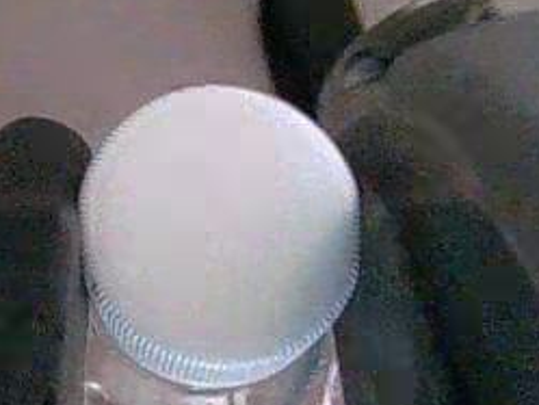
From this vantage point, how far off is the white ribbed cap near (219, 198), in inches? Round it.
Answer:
3 inches
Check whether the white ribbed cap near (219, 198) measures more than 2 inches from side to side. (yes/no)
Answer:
No
